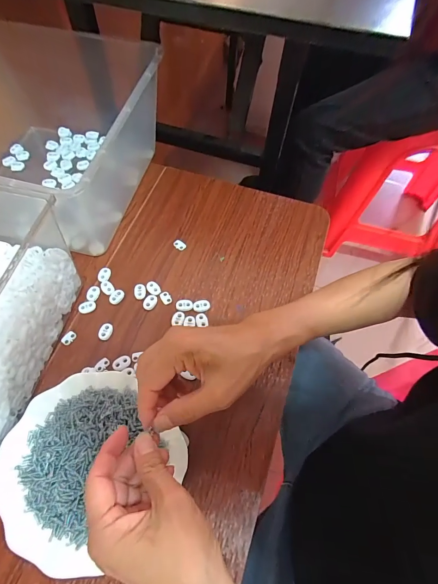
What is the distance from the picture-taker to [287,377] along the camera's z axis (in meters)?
0.372

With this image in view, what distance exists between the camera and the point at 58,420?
1.021 ft

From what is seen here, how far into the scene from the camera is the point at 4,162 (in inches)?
20.78

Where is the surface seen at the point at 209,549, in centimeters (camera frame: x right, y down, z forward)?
(-0.6, 16.1, 17.7)

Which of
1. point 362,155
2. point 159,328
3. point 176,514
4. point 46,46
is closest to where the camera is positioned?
point 176,514

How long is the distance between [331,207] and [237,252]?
70.1 centimetres

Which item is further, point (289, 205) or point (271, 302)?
point (289, 205)

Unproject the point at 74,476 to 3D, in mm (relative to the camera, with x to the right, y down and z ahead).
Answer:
(-146, 185, 285)

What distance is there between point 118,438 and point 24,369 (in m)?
0.164

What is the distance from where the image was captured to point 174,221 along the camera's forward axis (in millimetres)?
487

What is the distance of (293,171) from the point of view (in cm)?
84.1

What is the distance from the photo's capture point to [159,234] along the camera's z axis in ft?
1.559

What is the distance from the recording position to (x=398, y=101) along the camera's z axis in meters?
0.706

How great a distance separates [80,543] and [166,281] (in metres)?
0.309

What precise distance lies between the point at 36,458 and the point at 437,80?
933mm

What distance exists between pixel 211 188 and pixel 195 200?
0.036m

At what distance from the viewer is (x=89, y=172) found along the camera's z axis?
0.327 metres

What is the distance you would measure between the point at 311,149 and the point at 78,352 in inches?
27.55

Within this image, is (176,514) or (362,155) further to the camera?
(362,155)

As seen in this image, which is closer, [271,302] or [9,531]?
[9,531]

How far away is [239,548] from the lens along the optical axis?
11.21 inches

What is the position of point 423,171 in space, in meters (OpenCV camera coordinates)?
(0.737, -0.429, 1.223)

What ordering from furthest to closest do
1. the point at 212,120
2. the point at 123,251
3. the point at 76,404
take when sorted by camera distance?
1. the point at 212,120
2. the point at 123,251
3. the point at 76,404
